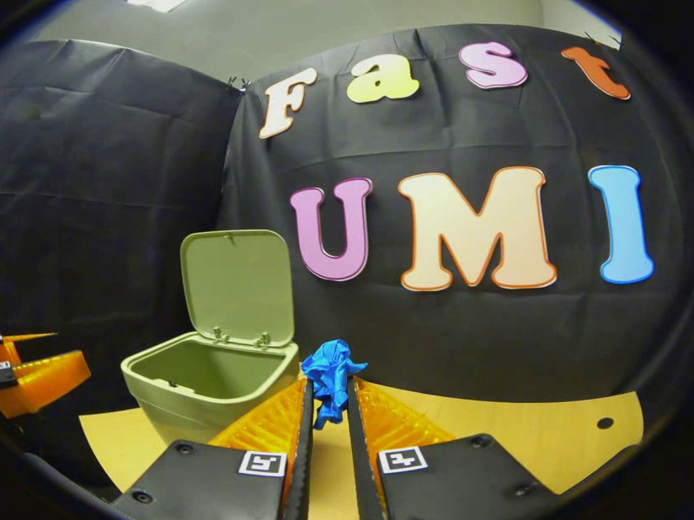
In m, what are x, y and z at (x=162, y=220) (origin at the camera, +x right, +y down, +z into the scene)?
(-0.621, -0.149, 0.747)

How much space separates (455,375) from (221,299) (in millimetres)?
572

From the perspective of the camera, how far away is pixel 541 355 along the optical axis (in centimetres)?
46.9

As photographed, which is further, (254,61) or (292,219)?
(254,61)

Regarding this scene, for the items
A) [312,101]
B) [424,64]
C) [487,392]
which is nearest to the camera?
[487,392]

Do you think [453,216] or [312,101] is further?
[312,101]

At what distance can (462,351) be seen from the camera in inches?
22.59

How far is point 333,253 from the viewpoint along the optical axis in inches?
29.56

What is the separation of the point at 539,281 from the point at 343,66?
988 mm

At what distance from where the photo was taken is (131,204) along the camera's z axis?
631 millimetres

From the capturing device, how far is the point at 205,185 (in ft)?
2.976

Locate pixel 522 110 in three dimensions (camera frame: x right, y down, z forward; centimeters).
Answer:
(46.6, -43.2, 47.8)

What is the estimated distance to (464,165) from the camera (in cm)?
57.1

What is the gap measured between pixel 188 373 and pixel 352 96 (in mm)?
942

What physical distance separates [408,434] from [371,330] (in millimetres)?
637

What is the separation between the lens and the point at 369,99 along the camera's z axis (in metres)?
0.689

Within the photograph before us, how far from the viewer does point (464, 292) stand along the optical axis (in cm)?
57.7

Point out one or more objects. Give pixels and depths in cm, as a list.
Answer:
- bin (207, 383): 39.8 cm
- crumpled paper (328, 374): 13.4 cm
